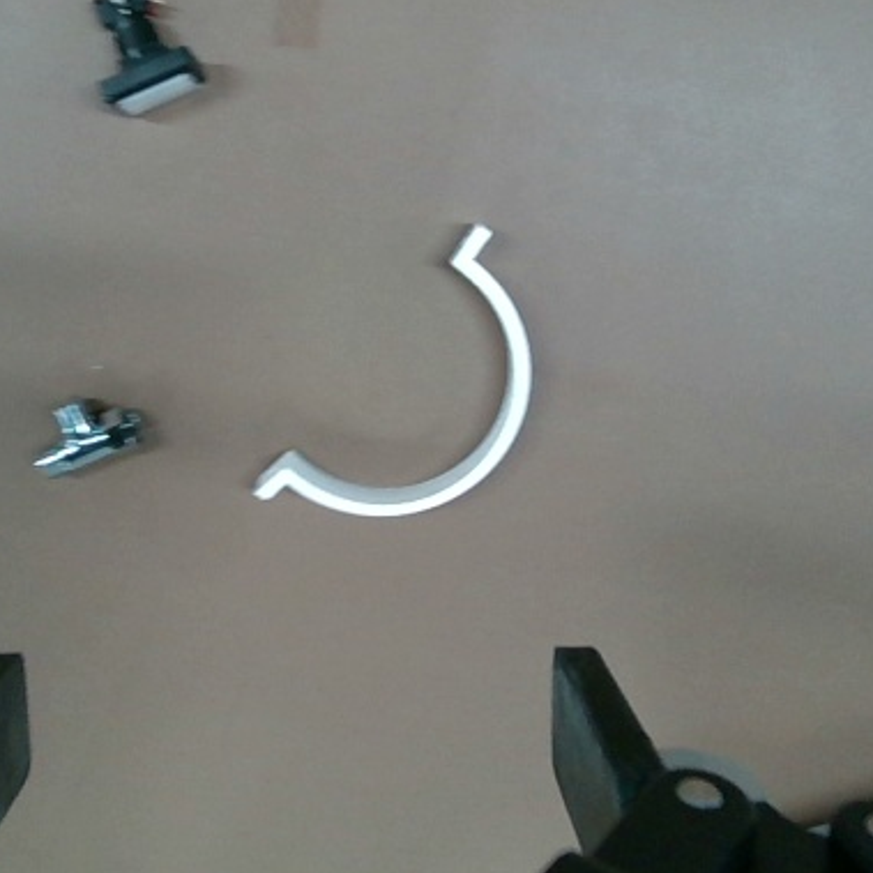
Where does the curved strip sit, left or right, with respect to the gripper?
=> Left
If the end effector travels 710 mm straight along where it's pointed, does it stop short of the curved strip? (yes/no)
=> No
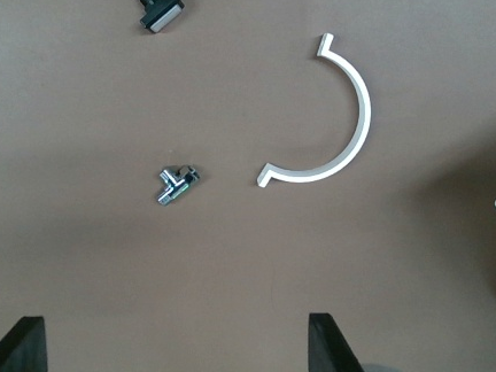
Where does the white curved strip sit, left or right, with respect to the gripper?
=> Right
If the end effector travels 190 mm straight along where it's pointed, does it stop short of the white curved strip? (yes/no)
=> Yes
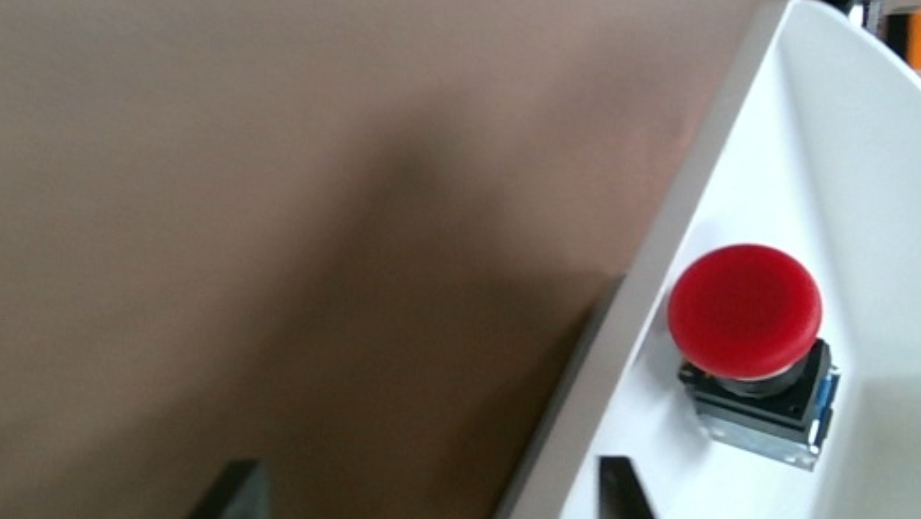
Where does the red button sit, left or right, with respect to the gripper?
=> Right
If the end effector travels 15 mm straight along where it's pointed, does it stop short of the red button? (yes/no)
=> Yes
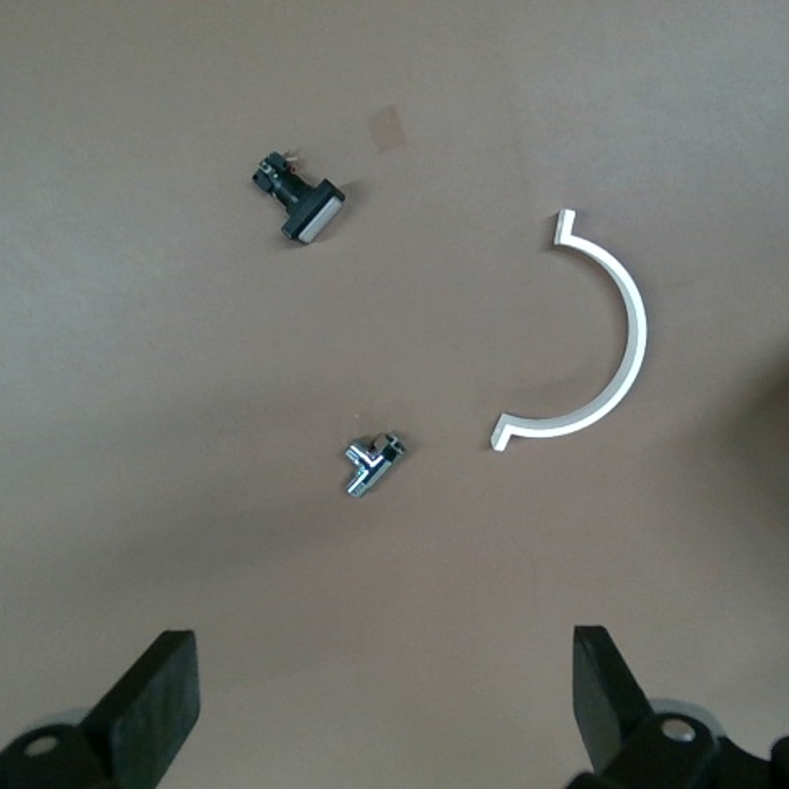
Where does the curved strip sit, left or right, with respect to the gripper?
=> Right
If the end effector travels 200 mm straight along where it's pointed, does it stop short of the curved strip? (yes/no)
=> Yes
